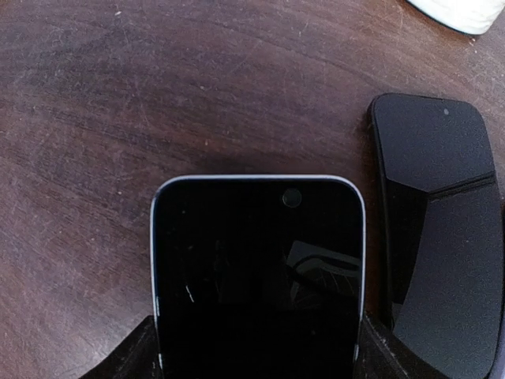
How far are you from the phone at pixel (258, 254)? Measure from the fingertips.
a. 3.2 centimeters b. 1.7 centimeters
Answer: a
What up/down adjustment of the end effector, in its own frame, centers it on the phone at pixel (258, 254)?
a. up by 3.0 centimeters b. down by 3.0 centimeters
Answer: a
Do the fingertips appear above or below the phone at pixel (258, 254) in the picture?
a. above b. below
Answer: b
